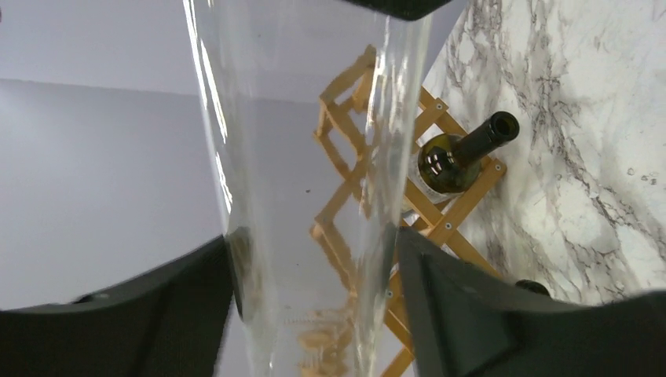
After rotating the image 180 degrees, would the marble @ x=558, y=62 be shown lower than the bottle @ x=444, y=165?
(A) yes (B) no
-> (A)
From the camera's view, to catch the bottle @ x=444, y=165 before it topples sideways into the marble @ x=558, y=62, put the support on its right or left side?
(A) right (B) left
-> (A)
Swinging the camera left or right would put the bottle @ x=444, y=165 closer to the centre of view. Which is it?
(A) left (B) right
-> (B)
